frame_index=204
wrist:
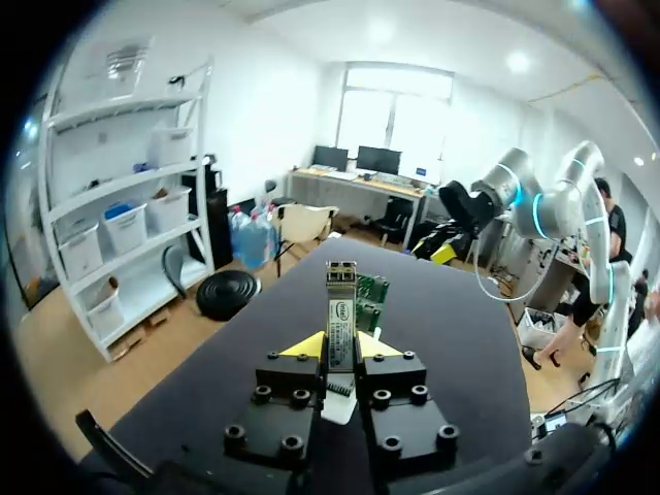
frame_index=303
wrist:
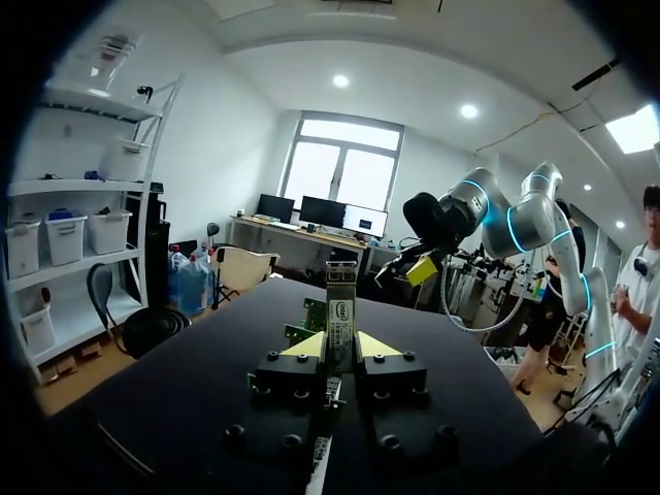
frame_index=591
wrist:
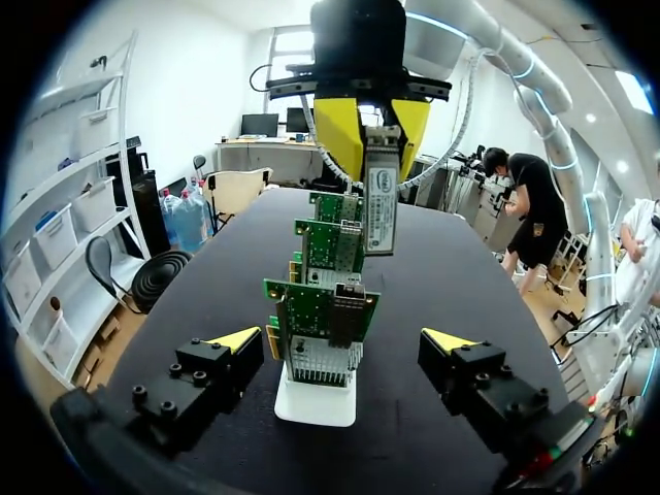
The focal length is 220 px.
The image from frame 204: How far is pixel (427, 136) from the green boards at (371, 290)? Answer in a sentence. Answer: The distance is about 3.029 m.
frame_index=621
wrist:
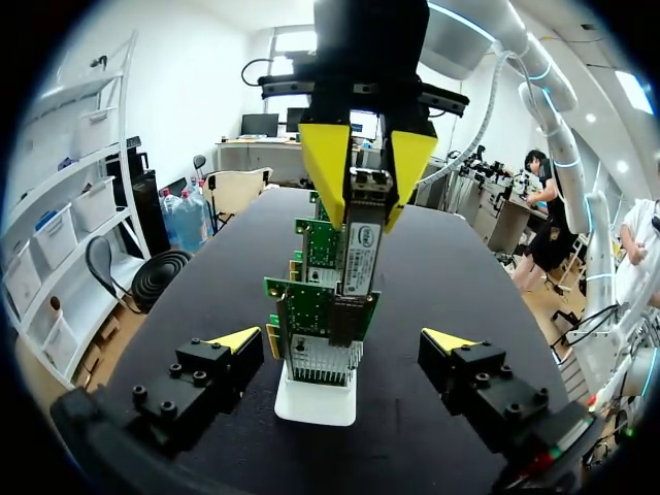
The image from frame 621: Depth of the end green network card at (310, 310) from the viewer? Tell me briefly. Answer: 0.126 m, roughly.
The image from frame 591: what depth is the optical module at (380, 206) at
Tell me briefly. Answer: Depth: 0.088 m.
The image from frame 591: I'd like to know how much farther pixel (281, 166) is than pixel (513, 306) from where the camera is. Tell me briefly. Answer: About 2.532 m.
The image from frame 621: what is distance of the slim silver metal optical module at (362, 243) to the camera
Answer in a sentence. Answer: It's about 0.083 m away.
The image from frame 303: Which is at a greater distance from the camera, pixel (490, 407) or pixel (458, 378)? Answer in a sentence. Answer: Pixel (458, 378) is farther.
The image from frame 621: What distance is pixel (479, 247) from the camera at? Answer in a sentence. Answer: The depth is 0.515 m.
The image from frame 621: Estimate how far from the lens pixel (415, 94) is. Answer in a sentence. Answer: Its depth is about 0.109 m.
